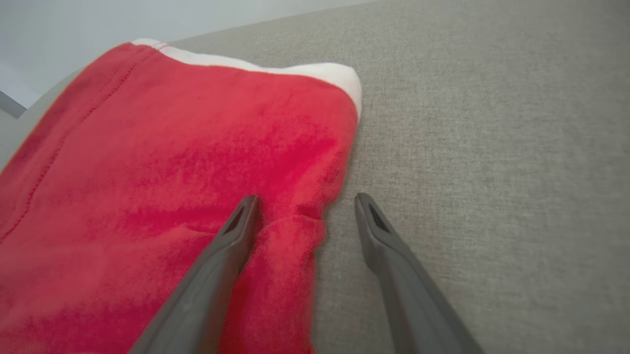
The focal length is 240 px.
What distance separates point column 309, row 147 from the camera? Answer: ~11.3cm
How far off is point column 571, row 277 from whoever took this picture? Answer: ~7.1cm
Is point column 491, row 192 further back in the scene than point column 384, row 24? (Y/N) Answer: N
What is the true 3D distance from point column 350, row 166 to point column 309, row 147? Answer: ~2.1cm
